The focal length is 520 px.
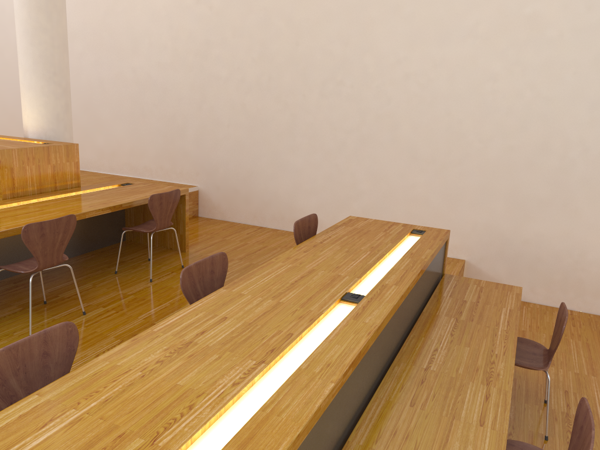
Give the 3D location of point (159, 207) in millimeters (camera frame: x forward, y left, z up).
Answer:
(4062, 1102, 140)

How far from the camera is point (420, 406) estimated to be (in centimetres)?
209

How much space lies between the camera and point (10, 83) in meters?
7.22

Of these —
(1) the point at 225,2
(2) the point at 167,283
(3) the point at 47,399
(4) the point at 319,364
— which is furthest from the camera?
(1) the point at 225,2

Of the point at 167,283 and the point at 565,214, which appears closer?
the point at 167,283

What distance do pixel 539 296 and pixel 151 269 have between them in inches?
139

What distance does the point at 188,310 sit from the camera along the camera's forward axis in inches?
83.6

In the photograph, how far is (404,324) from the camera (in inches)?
105

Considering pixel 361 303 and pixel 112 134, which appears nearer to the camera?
pixel 361 303

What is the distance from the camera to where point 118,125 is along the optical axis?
6.58m

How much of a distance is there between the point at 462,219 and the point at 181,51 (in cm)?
364

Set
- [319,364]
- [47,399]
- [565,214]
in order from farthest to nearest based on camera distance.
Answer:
[565,214], [319,364], [47,399]

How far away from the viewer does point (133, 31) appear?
6.20 m

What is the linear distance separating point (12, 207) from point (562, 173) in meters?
4.50

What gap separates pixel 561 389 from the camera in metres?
3.43

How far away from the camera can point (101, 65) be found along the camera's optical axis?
21.3 ft

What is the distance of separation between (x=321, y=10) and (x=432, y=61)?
125 centimetres

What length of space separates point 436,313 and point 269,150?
3260mm

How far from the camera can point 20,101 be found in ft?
23.7

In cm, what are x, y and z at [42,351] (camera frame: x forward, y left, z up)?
(169, 84, -41)

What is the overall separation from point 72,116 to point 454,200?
5004 millimetres

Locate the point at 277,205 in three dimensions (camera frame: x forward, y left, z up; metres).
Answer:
(5.87, 0.25, 0.22)

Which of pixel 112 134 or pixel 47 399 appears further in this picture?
pixel 112 134
